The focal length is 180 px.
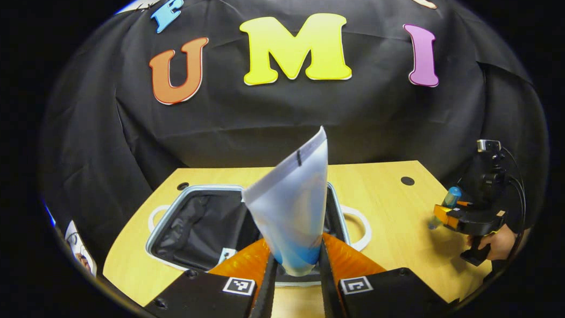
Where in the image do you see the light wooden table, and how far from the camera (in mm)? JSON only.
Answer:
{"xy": [388, 203], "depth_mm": 419}

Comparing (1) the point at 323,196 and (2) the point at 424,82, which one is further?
(2) the point at 424,82

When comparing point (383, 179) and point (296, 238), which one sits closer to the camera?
point (296, 238)

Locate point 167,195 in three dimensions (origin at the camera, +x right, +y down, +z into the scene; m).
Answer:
(-0.440, 0.148, 0.538)

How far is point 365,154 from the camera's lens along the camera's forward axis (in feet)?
1.907

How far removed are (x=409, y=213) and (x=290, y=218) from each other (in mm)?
477

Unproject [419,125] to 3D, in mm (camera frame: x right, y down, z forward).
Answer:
(504, -151, 484)

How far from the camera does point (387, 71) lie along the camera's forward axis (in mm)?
410

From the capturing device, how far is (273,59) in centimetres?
45.6

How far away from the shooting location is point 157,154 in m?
0.705

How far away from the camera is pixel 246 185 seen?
55.9 cm

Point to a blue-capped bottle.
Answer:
[451,196]

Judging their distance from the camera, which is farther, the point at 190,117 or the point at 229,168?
the point at 229,168

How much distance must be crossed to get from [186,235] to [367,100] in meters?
0.669

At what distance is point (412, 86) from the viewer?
1.363ft

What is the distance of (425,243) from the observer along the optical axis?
10.44 inches

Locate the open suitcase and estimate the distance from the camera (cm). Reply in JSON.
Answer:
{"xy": [195, 225], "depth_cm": 35.8}

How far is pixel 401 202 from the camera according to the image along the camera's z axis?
0.410 m

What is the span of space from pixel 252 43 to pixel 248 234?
0.611 meters

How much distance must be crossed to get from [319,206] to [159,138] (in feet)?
2.727
